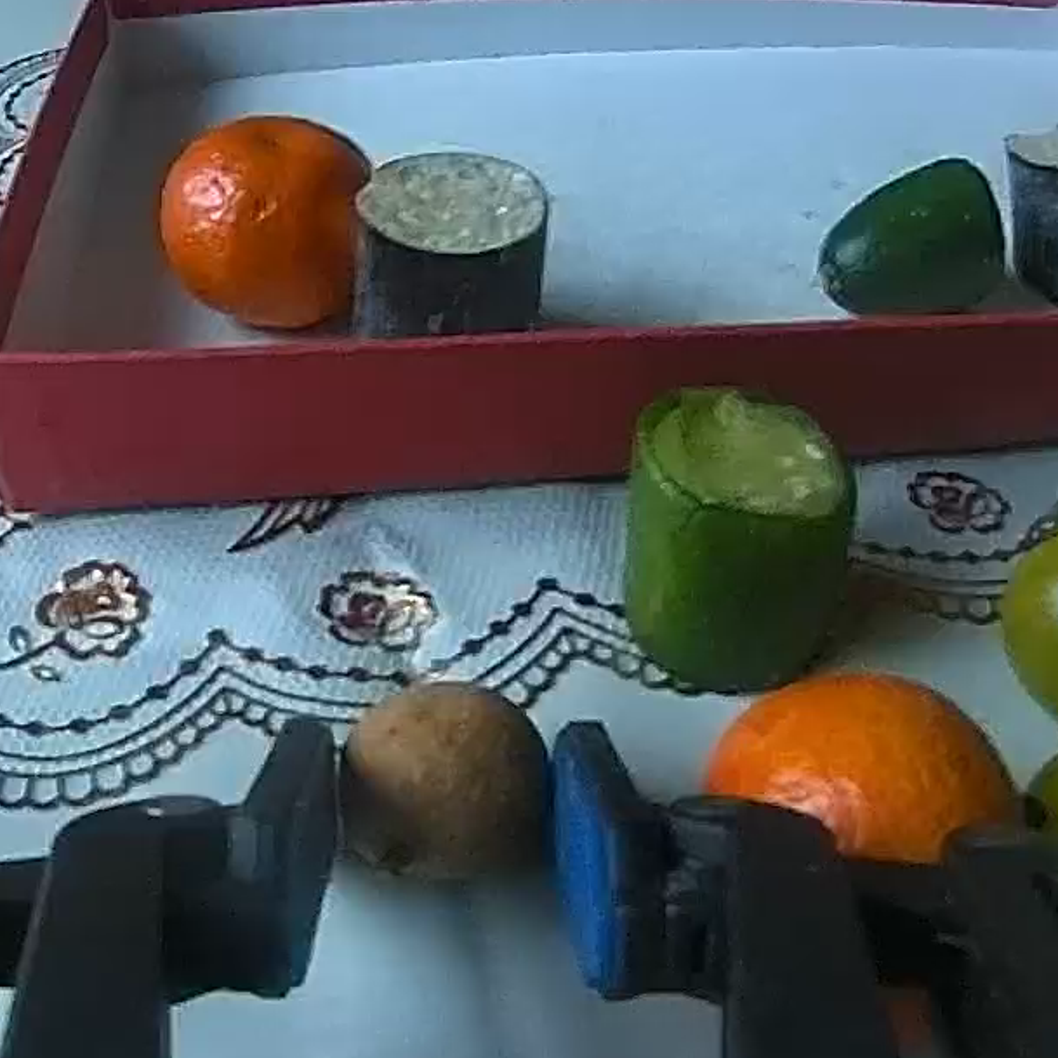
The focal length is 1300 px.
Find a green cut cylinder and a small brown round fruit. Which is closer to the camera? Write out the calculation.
Green cut cylinder: pixel (740, 542), depth ≈ 17.0 cm
Small brown round fruit: pixel (445, 786), depth ≈ 14.9 cm
Depths: 14.9 < 17.0
Closer to the camera: small brown round fruit
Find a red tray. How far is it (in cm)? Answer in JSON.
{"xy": [546, 409], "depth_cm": 20.3}
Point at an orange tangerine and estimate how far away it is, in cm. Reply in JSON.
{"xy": [853, 768], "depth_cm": 13.1}
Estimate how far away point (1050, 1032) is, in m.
0.065
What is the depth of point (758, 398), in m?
0.189
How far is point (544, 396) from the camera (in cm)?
20.2
